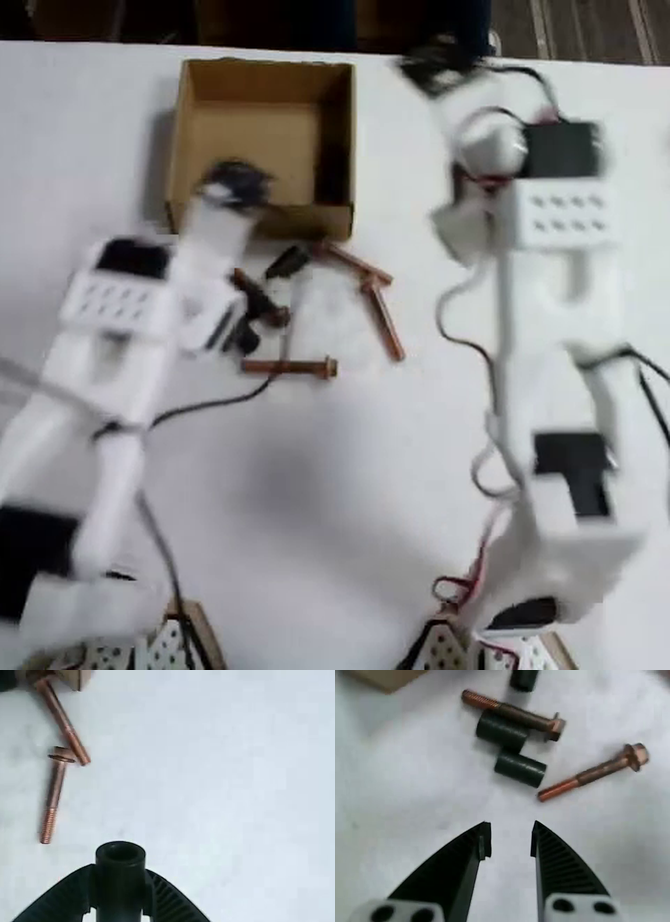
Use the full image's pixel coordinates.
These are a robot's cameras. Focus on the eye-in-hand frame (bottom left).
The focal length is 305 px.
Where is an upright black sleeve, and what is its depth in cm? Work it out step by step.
Location: (120, 887)
Endpoints: (96, 890), (146, 892)
Apparent size = √((146 - 96)² + (892 - 890)²) = 50 px
Physical size ≈ 2.1 cm
Depth = focal length · physical size / apparent size = 305 · 2.1 / 50 = 12.8 cm
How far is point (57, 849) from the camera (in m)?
0.244
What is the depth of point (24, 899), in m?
0.247
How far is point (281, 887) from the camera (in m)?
0.274
